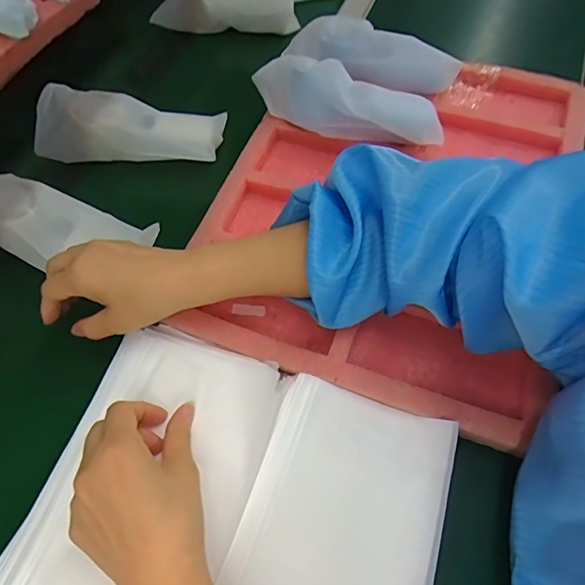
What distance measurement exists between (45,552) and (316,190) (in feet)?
1.043

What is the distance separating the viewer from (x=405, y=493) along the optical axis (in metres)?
0.334

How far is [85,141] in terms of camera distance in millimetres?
506

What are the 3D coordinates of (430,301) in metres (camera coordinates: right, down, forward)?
(0.099, 0.006, 0.324)

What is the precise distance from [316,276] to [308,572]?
20.9cm

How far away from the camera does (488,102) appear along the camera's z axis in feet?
1.763

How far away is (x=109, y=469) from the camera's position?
0.276 m

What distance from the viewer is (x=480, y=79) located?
54.4 centimetres

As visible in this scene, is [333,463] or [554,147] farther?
[554,147]

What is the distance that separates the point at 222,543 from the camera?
32.1 centimetres

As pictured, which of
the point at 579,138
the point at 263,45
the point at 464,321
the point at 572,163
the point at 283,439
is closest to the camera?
the point at 572,163

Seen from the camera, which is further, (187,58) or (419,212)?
(187,58)

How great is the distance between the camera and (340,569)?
319 mm

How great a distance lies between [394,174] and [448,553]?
0.304 meters

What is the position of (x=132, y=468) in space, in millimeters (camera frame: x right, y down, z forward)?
(-97, 107, 275)

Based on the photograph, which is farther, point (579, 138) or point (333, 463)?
point (579, 138)

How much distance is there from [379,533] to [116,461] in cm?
19.2

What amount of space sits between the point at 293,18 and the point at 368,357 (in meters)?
0.509

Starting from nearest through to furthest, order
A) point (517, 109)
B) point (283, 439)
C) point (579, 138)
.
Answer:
point (283, 439) < point (579, 138) < point (517, 109)

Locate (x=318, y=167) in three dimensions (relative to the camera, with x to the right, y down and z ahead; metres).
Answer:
(0.028, -0.136, 0.493)

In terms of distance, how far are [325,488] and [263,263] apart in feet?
0.587

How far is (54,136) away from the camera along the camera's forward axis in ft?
1.650

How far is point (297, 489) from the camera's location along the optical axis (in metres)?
0.345
